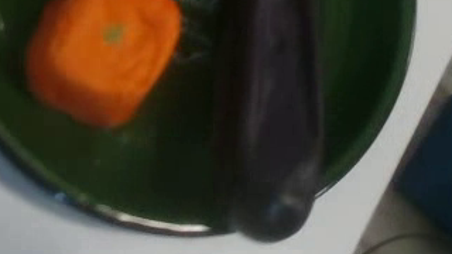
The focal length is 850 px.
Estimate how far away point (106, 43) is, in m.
0.337
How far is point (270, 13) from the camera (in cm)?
37.4
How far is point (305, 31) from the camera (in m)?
0.377
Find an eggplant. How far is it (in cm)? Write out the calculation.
Location: (270, 98)
Opposite edges: (223, 42), (317, 42)
Apparent span = 317 - 223 = 94 px
Physical span: about 4.1 cm
Distance = focal length * physical span / apparent span = 850 * 4.1 / 94 = 37.1 cm
